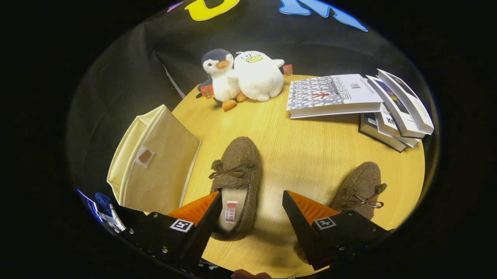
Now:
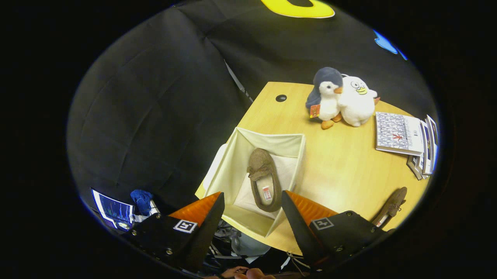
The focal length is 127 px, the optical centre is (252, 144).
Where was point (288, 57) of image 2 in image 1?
hidden
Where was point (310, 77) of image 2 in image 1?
hidden
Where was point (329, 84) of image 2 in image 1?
[209, 62]
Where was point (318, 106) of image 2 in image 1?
[209, 87]
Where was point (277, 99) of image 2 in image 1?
[197, 96]
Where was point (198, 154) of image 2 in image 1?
hidden
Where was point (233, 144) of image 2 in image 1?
[134, 130]
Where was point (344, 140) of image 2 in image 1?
[245, 117]
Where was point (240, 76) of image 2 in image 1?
[179, 83]
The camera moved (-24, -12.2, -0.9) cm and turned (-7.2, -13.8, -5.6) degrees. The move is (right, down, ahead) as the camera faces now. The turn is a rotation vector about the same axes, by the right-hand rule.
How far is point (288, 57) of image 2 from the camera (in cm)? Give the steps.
In image 1: hidden, so can't triangulate
Estimated depth ~ 46.4 cm
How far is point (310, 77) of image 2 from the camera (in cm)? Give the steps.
In image 1: hidden, so can't triangulate
Estimated depth ~ 52.5 cm
